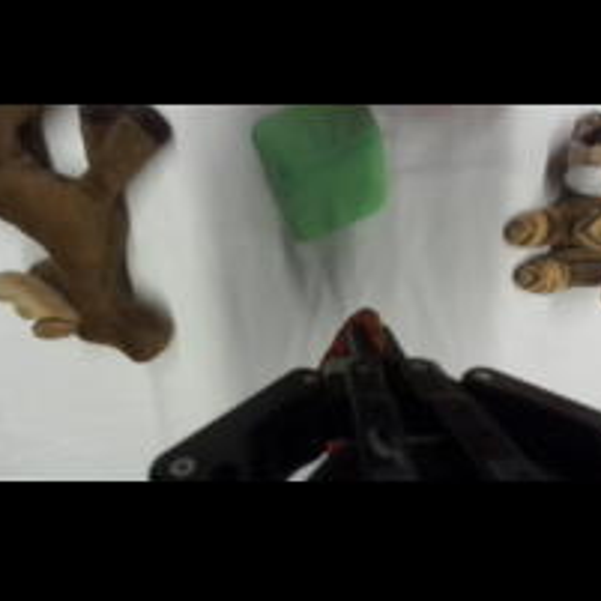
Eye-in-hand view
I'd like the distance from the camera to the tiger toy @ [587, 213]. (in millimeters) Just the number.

260

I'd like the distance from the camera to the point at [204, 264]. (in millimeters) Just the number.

304

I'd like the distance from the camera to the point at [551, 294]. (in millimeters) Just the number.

319

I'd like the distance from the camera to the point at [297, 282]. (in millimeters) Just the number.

310

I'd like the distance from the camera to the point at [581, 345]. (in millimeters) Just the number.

334

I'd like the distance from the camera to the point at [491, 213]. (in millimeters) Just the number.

297

